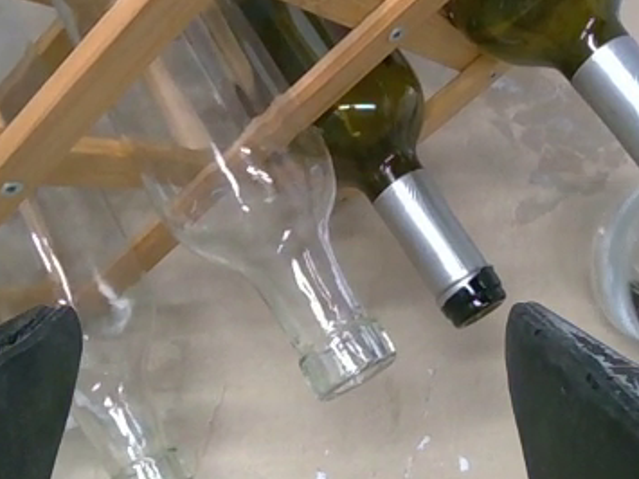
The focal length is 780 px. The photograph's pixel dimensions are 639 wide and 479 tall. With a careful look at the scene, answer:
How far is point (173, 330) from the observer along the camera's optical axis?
39.9 cm

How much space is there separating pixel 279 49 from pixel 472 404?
208 mm

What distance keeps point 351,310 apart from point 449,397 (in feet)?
0.54

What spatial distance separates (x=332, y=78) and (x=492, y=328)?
0.18 m

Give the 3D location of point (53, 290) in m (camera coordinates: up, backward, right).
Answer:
(-0.021, -0.328, -0.112)

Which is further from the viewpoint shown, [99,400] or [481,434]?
[481,434]

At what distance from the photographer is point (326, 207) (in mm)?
270

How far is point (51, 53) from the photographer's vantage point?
34.2 cm

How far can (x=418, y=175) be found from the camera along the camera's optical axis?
350 mm

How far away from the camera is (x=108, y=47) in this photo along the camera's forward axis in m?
0.22

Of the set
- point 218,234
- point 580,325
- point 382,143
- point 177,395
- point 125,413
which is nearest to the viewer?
point 218,234

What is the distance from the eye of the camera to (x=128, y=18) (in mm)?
211

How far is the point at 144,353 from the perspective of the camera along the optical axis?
0.39m

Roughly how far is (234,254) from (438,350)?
18.2cm

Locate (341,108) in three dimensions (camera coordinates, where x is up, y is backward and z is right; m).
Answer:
(0.058, -0.341, 0.010)

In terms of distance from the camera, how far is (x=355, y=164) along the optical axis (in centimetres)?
35.0

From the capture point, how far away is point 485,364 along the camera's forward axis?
410 mm

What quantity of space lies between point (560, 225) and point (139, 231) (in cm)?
24.2

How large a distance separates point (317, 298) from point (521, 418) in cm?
12.2

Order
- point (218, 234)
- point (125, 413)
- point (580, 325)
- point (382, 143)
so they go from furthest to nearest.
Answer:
1. point (580, 325)
2. point (382, 143)
3. point (125, 413)
4. point (218, 234)

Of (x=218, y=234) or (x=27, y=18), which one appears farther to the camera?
(x=27, y=18)

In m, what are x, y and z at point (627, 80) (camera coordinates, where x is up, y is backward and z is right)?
(0.061, -0.292, 0.119)

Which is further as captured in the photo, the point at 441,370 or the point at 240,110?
the point at 441,370
